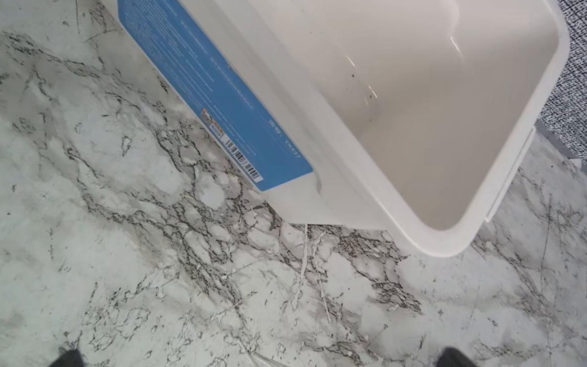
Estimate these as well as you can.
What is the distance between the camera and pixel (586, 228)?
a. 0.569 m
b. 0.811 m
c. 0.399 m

a

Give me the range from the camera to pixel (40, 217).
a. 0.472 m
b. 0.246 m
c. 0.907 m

b

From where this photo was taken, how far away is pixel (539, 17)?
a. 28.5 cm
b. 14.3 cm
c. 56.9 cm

a

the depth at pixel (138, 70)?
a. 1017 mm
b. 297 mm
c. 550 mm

b

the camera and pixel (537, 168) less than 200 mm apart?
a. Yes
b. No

b

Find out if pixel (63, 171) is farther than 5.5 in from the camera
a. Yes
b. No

a

